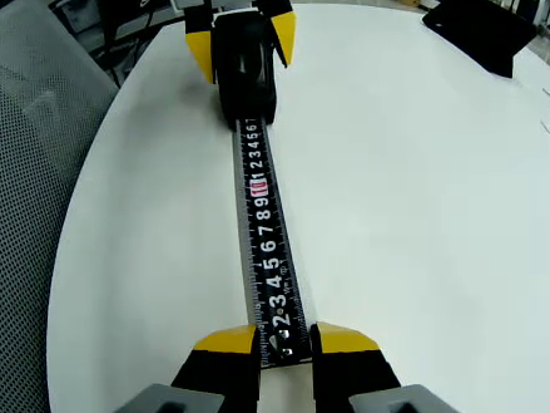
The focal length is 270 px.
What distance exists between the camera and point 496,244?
140 mm

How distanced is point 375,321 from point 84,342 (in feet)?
0.571

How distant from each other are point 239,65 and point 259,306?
0.513 ft

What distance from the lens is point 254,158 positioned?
179mm

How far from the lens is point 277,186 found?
16.5 centimetres

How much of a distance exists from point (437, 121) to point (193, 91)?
0.252 metres

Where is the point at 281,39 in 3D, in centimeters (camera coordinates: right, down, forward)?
(0.5, -13.4, 18.4)

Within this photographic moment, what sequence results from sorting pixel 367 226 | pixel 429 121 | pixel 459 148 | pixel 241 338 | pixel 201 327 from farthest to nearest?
1. pixel 429 121
2. pixel 459 148
3. pixel 367 226
4. pixel 201 327
5. pixel 241 338

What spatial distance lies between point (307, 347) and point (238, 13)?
0.775ft

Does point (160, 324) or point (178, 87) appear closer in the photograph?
point (160, 324)

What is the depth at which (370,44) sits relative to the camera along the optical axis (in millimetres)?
314

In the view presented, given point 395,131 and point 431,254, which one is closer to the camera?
point 431,254

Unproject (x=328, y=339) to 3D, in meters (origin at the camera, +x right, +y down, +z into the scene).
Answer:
(0.020, 0.051, 0.091)

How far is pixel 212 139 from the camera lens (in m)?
0.208

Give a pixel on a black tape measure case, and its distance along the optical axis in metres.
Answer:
[244,64], 0.169 metres

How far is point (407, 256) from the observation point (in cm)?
14.3

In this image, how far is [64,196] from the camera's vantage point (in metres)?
0.200

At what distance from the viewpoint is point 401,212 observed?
6.31 inches
